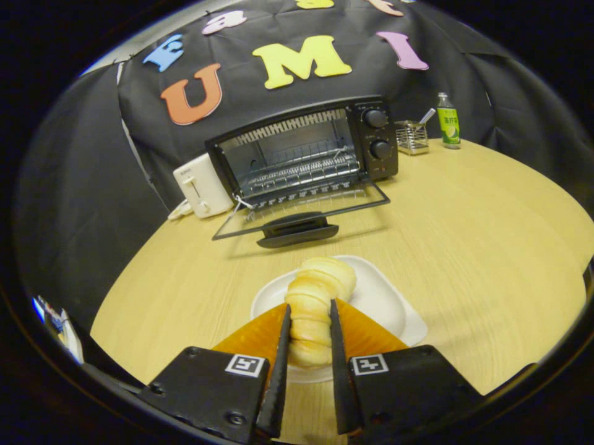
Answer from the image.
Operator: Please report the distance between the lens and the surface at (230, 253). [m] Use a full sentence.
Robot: The estimated depth of the surface at (230, 253) from the camera is 0.311 m.
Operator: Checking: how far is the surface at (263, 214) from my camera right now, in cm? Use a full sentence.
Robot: In camera coordinates, the surface at (263, 214) has a depth of 38.6 cm.
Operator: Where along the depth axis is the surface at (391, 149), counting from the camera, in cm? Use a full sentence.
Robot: The surface at (391, 149) has a depth from the camera of 30.5 cm.
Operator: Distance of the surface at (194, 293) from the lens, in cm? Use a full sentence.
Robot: In this image, the depth of the surface at (194, 293) is roughly 24.4 cm.
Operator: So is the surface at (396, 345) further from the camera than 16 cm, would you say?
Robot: No
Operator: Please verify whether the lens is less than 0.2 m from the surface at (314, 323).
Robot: Yes
